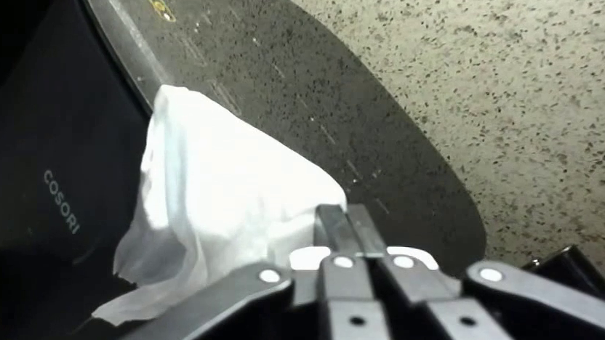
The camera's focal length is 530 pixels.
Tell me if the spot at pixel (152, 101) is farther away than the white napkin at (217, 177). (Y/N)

Y

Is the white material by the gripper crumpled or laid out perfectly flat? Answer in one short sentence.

It is crumpled, with loose folds along its edge.

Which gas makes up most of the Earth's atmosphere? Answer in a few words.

Nitrogen.

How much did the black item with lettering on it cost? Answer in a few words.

Can't tell from the photo.

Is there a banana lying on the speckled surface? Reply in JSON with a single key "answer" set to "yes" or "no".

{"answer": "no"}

